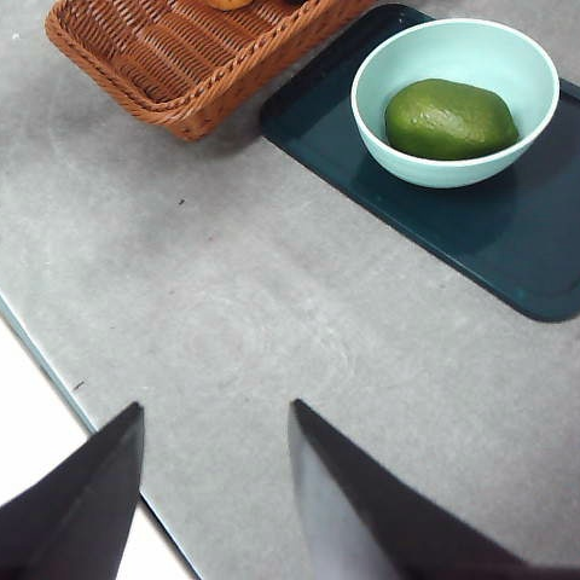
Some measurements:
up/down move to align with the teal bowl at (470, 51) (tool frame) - 8.8 centimeters up.
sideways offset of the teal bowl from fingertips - 17.2 centimeters right.
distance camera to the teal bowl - 36.8 centimeters.
